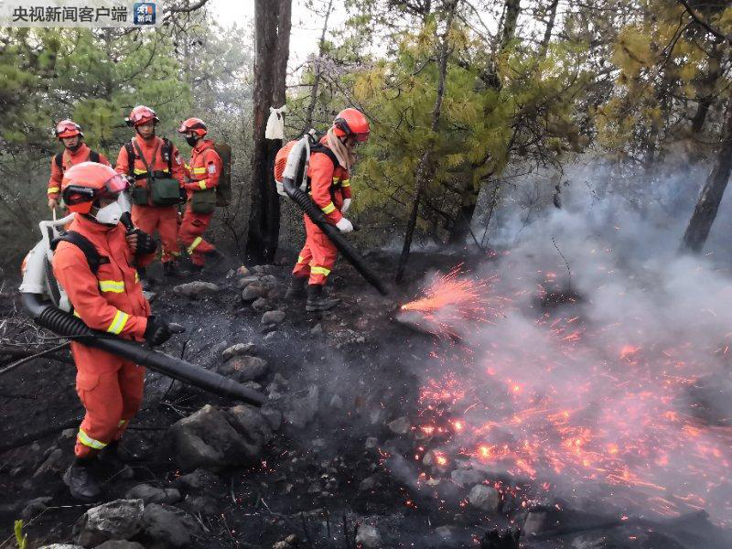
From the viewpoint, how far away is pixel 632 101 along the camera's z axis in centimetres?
558

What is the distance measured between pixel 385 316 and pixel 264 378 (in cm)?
173

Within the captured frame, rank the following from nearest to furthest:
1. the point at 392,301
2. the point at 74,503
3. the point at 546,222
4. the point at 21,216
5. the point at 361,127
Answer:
the point at 74,503, the point at 361,127, the point at 392,301, the point at 21,216, the point at 546,222

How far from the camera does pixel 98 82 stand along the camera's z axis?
27.4 feet

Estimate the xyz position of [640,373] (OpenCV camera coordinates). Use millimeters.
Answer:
(3072, 1109, 5098)

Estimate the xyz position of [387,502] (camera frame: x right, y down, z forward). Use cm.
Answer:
(17, 181, 363)

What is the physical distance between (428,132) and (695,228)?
17.2ft

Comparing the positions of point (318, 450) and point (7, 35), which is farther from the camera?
point (7, 35)

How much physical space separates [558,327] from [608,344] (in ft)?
1.96

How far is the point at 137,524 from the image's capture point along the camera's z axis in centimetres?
288

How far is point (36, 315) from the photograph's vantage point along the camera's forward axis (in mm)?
3145

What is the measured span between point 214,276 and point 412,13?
496 centimetres

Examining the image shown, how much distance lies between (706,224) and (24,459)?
975 centimetres

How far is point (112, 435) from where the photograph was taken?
351cm

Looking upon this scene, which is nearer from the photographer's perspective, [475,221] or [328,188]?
[328,188]

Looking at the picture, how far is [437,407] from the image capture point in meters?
4.57

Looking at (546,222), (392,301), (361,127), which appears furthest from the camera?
(546,222)

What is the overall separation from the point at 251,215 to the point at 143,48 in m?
4.48

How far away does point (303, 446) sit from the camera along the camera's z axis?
4.23 meters

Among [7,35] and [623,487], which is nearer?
[623,487]

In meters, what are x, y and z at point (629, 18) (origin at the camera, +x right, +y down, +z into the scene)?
(4.11, -3.99, 7.12)

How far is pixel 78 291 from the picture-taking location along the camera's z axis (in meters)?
3.04

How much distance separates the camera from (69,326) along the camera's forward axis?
3.15 m
